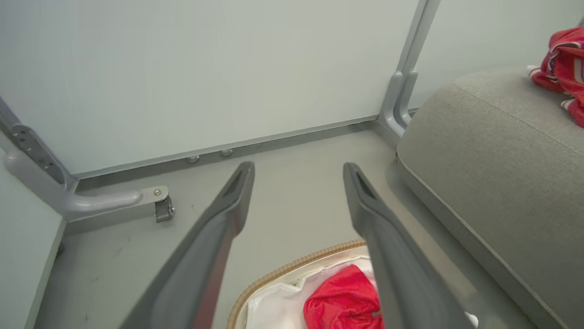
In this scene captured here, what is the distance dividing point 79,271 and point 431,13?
3.537 ft

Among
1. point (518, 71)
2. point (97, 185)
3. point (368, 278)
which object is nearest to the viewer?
point (368, 278)

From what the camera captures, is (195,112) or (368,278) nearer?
(368,278)

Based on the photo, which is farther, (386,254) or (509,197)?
(509,197)

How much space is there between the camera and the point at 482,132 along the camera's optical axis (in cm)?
38.6

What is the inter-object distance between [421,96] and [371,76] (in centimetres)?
27.5

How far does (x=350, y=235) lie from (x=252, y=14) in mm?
539

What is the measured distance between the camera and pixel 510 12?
27.46 inches

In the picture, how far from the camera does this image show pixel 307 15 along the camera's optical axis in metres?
0.49

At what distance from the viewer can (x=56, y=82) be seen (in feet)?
1.29

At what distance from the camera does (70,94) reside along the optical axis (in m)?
0.42

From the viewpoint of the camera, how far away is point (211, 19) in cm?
43.1

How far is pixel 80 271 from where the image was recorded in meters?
0.44

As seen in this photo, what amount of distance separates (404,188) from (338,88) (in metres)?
0.35

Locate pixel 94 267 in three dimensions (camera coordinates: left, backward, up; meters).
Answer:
(0.423, -0.449, -0.235)

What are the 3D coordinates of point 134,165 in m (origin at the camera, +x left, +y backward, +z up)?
(0.415, -0.573, -0.022)

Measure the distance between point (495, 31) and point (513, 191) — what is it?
0.71 metres

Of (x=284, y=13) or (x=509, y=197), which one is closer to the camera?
(x=509, y=197)

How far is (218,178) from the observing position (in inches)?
25.34

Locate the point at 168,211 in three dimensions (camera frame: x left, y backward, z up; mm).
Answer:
(288, -511, -126)

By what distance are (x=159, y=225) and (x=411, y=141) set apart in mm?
642

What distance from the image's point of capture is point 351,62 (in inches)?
24.29

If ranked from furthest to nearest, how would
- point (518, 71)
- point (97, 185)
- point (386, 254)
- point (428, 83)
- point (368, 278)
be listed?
1. point (428, 83)
2. point (97, 185)
3. point (518, 71)
4. point (368, 278)
5. point (386, 254)
